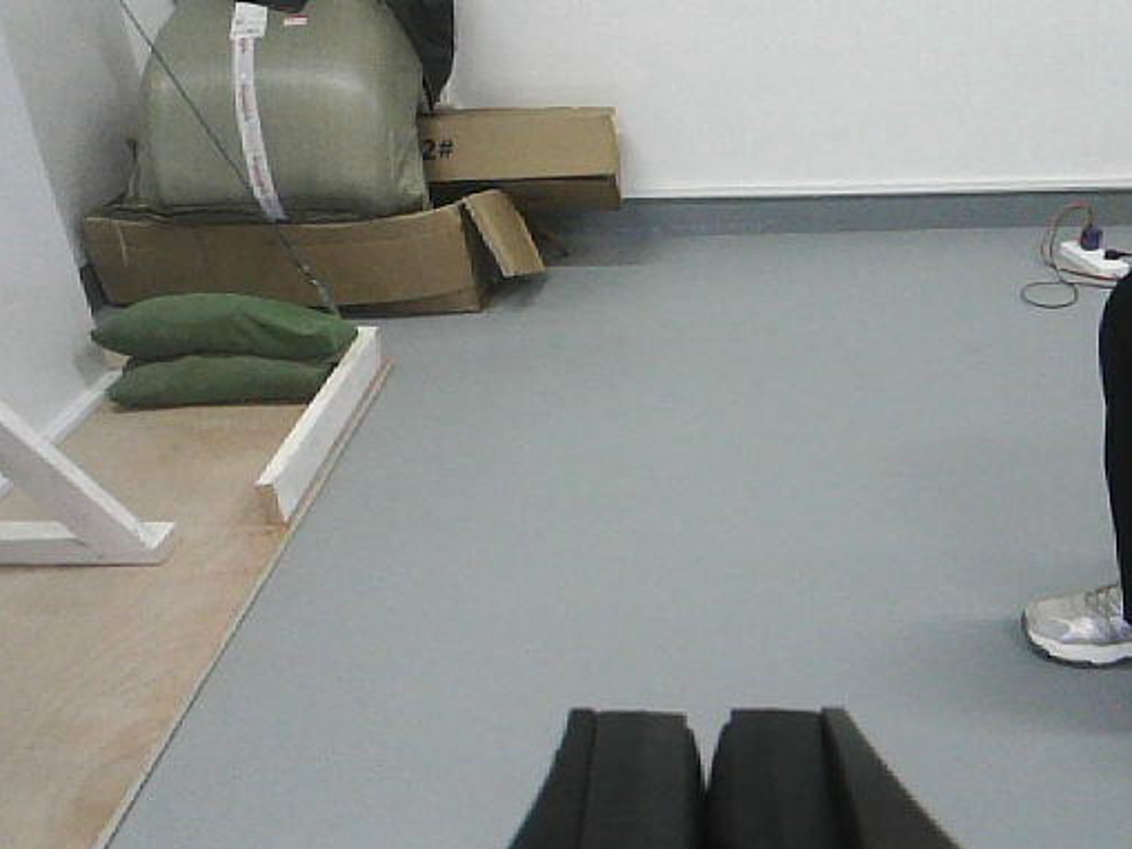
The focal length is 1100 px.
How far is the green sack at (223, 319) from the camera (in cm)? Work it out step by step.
Physical size ≈ 11.7 cm
Endpoints: (223, 351), (224, 293)
Size in the image = √((224 - 223)² + (351 - 293)²) = 58 px
Distance = focal length × physical size / size in the image = 1100 × 11.7 / 58 = 221.9 cm
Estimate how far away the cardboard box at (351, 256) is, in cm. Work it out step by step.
Physical size ≈ 102.3 cm
Endpoints: (96, 269), (536, 248)
Size in the image = √((536 - 96)² + (269 - 248)²) = 441 px
Distance = focal length × physical size / size in the image = 1100 × 102.3 / 441 = 255.2 cm
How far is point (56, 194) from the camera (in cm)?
257.9
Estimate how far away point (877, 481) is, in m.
1.948
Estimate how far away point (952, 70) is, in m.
2.890
